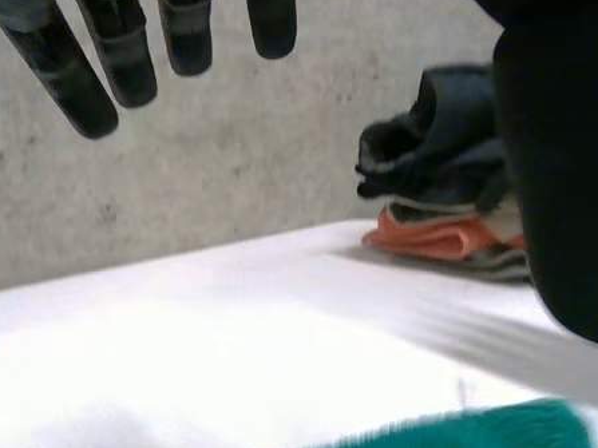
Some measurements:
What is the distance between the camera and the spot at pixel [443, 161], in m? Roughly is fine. Approx. 0.51 m
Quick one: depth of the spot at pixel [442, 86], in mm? Approx. 492 mm
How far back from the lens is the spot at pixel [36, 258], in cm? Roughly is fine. Approx. 63 cm
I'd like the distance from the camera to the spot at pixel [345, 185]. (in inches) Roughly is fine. Approx. 37 in
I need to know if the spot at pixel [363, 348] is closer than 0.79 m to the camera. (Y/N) Y
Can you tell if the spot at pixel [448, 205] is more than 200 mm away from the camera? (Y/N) Y
